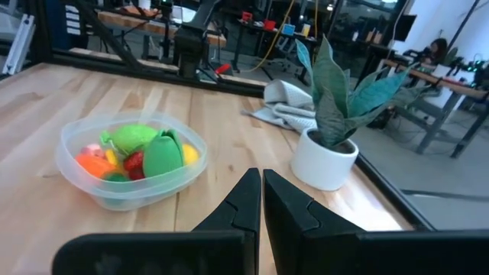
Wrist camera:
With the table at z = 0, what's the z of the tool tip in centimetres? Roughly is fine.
18 cm.
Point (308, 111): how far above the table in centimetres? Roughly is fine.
3 cm.
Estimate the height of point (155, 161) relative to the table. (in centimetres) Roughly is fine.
6 cm.
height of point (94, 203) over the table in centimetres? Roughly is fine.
0 cm.
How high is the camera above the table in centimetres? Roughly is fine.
25 cm.
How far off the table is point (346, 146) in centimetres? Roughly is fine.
7 cm.
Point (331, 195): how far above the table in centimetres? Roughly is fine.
0 cm.
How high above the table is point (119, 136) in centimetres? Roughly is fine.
4 cm.
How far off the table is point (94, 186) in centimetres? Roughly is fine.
4 cm.
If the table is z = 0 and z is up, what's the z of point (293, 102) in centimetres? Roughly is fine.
4 cm.
